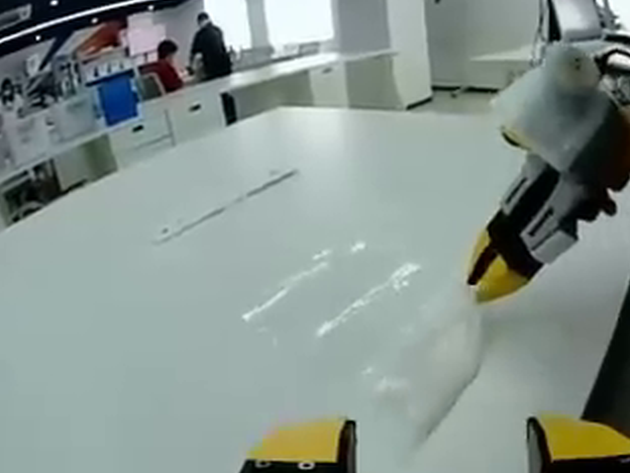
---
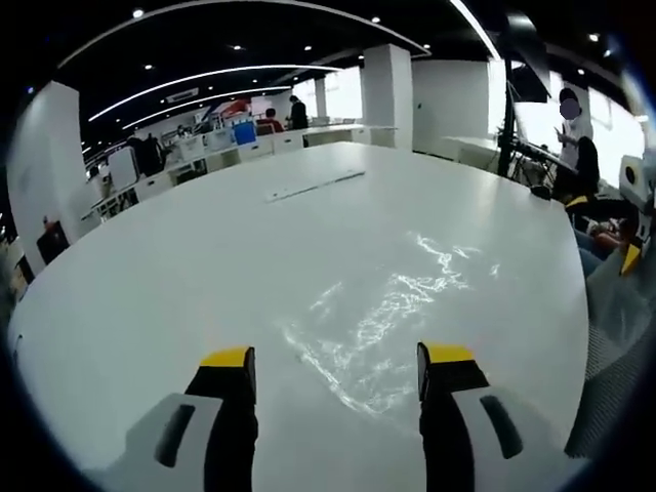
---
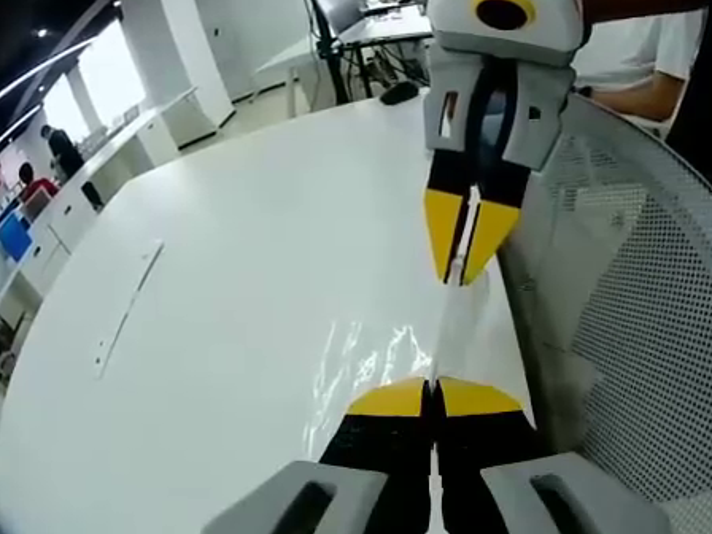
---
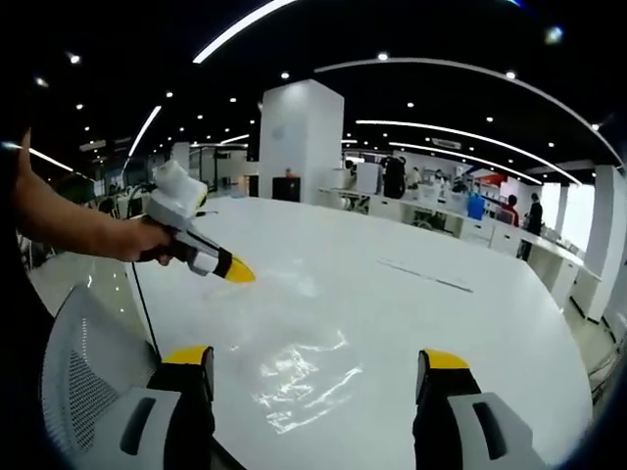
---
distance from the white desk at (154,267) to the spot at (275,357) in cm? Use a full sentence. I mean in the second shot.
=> The white desk at (154,267) and the spot at (275,357) are 27.5 centimetres apart.
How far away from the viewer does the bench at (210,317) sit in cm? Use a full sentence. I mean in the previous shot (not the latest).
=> The bench at (210,317) is at a depth of 41.2 centimetres.
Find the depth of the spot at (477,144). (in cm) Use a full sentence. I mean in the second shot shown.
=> The spot at (477,144) appears at a camera distance of 169.4 centimetres.
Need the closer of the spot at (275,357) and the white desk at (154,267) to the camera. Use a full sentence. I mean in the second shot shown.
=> Between the spot at (275,357) and the white desk at (154,267), the one more in the foreground is the spot at (275,357).
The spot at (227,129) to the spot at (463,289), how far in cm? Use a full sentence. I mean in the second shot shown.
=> The vector from the spot at (227,129) to the spot at (463,289) has a length of 255.2 centimetres.
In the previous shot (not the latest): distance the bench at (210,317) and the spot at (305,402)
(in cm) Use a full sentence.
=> The Euclidean distance from the bench at (210,317) to the spot at (305,402) measures 19.2 centimetres.
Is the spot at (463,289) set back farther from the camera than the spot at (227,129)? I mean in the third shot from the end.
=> No.
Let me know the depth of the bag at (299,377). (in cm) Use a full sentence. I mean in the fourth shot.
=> The camera depth at the bag at (299,377) is 24.2 centimetres.
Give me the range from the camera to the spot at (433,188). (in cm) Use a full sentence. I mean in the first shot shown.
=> The estimated depth of the spot at (433,188) from the camera is 60.1 centimetres.
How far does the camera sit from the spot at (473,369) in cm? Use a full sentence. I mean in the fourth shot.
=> The spot at (473,369) sits 22.3 centimetres from the camera.
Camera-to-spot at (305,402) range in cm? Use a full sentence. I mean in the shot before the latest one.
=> The z-distance from the camera to the spot at (305,402) is 29.4 centimetres.
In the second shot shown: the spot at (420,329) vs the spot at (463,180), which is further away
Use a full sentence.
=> As for the spot at (420,329) and the spot at (463,180), the farther away is the spot at (463,180).
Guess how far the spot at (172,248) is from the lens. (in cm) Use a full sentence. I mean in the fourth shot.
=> The camera is separated from the spot at (172,248) by 21.9 centimetres.
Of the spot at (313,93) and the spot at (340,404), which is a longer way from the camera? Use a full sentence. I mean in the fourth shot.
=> Between the spot at (313,93) and the spot at (340,404), the greater distance from the camera belongs to the spot at (313,93).
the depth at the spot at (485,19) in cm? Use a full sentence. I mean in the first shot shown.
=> The distance between the lens and the spot at (485,19) is 410.3 centimetres.
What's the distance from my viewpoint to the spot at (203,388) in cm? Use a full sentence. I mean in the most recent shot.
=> In camera coordinates, the spot at (203,388) has a depth of 6.1 centimetres.
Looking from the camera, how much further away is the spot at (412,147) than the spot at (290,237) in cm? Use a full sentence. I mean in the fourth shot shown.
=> The spot at (412,147) sits deeper in the scene than the spot at (290,237), by 424.1 centimetres.
